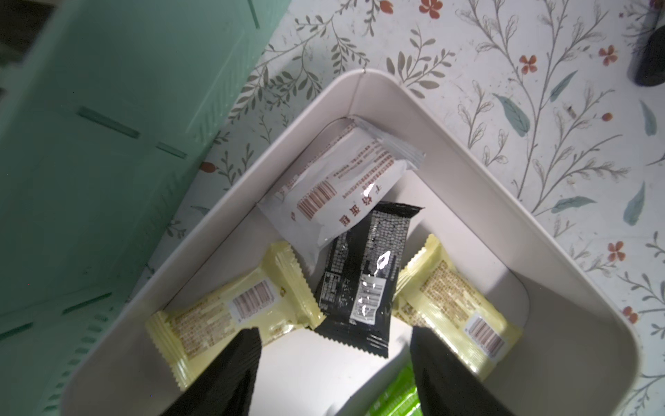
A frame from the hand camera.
Query: If this photo were mirrored by mistake, on which side of the pale yellow packet near (230, 313) would the white packet near (334, 190) appear, left or right?
Result: left
Query: Measuring x from the photo's centre, increasing to the left, is the mint-green file organiser near (108, 161)'s horizontal error positive or negative?
Result: positive
Query: If the image is revealed gradually from the bottom up, which of the black packet near (363, 281) or the white packet near (334, 190) appears first?
Result: the black packet
Query: If this image were mirrored top-to-bottom, would the pale yellow packet near (230, 313) then be to the right or left of the black packet near (363, 281)?
Result: left
Query: If a scanner read this picture from top to bottom, which of the black packet near (363, 281) or the white packet near (334, 190) would get scanned first?
Result: the white packet
